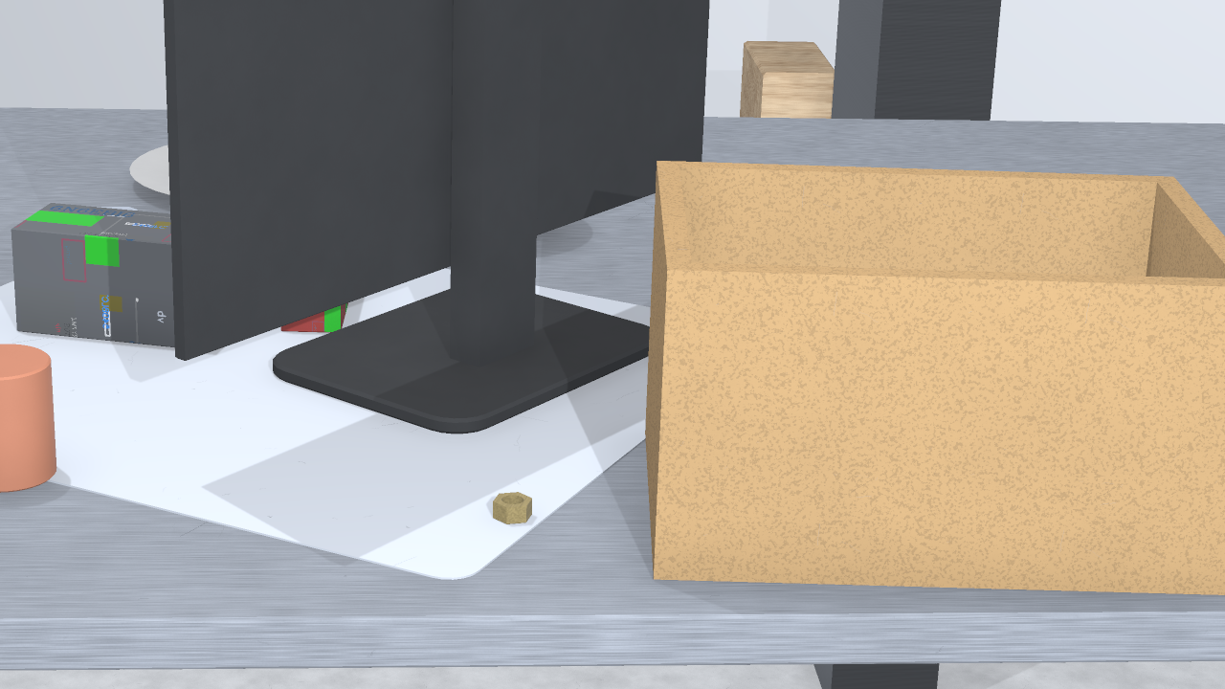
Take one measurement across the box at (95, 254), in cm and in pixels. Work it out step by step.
Real span ≈ 8.8 cm
Edge pixels: (88, 338), (100, 207)
Apparent span = √((100 - 88)² + (338 - 207)²) = 132 px
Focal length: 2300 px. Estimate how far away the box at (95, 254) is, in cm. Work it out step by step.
Distance = focal length × real span / apparent span = 2300 × 8.8 / 132 = 153.3 cm
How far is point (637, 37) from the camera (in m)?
1.555
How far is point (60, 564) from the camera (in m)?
1.195
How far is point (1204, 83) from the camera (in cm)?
377.3
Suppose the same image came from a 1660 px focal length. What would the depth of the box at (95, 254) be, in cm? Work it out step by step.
Distance = focal length × real span / apparent span = 1660 × 8.8 / 132 = 110.7 cm
